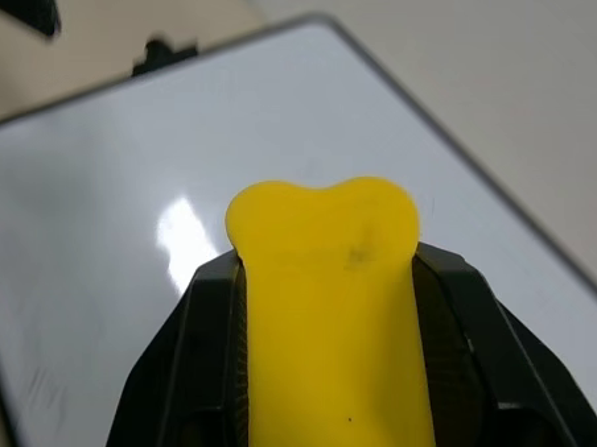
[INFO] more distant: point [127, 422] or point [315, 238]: point [315, 238]
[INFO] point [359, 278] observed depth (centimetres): 9.0
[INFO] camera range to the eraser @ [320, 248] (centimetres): 9.3
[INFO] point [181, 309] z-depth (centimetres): 8.0
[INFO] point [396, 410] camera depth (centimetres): 7.9
